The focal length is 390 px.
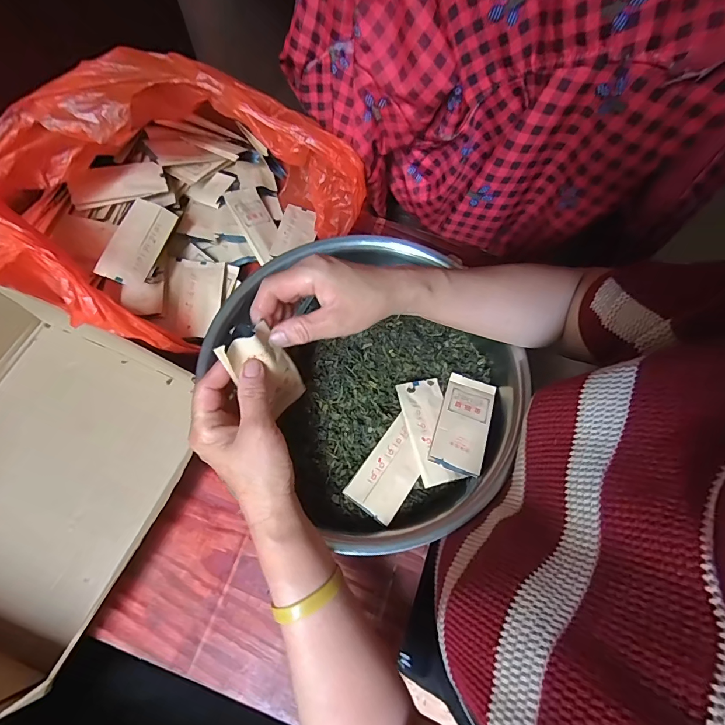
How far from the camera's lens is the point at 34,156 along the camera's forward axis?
39.8 cm

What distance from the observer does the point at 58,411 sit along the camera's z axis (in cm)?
47.1

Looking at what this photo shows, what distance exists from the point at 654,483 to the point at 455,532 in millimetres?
167

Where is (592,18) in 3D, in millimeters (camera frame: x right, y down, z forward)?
(194, -290, 330)

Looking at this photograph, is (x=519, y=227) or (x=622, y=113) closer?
(x=622, y=113)

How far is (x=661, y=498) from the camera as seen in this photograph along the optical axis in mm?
213

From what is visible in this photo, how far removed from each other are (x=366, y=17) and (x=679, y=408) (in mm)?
427

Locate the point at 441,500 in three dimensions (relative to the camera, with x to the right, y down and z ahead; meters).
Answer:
(0.080, 0.140, 0.396)

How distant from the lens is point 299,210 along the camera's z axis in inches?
22.20

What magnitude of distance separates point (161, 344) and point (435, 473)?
0.321m

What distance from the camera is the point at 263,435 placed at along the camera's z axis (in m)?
0.292

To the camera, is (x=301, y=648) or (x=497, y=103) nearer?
(x=301, y=648)

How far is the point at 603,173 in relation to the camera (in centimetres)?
41.5

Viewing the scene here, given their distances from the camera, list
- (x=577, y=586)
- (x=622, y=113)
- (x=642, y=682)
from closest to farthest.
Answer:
(x=642, y=682) → (x=577, y=586) → (x=622, y=113)

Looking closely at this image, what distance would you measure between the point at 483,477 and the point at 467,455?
26 mm

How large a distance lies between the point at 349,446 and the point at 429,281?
181mm

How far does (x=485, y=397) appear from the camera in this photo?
1.416ft

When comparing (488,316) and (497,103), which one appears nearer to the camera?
(488,316)

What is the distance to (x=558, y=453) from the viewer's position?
28.4 cm

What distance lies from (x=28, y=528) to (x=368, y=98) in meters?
0.608

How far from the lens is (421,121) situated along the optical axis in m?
0.432

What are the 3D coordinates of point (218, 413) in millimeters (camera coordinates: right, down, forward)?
(-112, 40, 304)

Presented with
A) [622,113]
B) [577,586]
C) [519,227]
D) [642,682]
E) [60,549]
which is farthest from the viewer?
[519,227]
